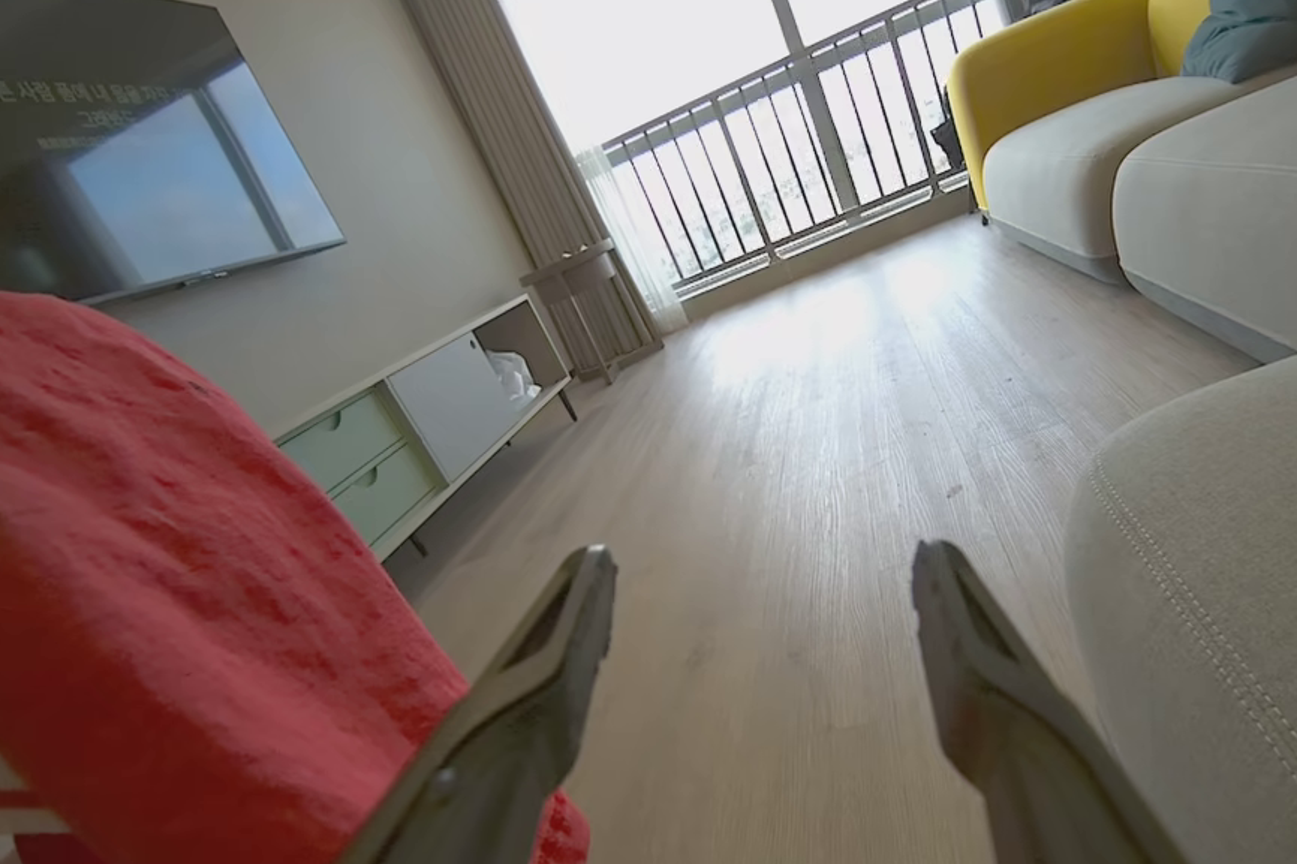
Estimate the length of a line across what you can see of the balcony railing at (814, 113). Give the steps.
Real size ≈ 79.0 cm
Edges: (788, 56), (862, 219)
Size in the image = √((862 − 788)² + (219 − 56)²) = 179 px
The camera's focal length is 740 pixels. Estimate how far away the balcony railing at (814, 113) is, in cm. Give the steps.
Distance = focal length × real size / size in the image = 740 × 79.0 / 179 = 326.6 cm
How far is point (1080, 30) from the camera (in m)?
2.246
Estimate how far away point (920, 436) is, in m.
1.413
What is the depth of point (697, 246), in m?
3.576
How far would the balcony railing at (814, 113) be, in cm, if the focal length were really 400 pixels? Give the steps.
Distance = focal length × real size / size in the image = 400 × 79.0 / 179 = 176.5 cm
